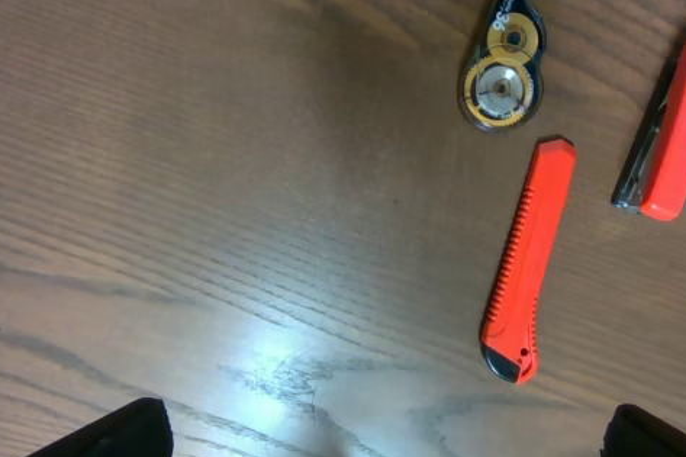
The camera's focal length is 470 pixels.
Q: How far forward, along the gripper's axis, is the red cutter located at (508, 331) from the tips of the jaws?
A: Roughly 16.5 cm.
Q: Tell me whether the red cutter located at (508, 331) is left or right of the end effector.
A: Right.
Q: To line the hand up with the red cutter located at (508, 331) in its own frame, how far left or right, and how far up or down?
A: Right: 7.5 cm, down: 9.0 cm.
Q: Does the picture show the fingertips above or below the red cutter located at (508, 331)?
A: Below.
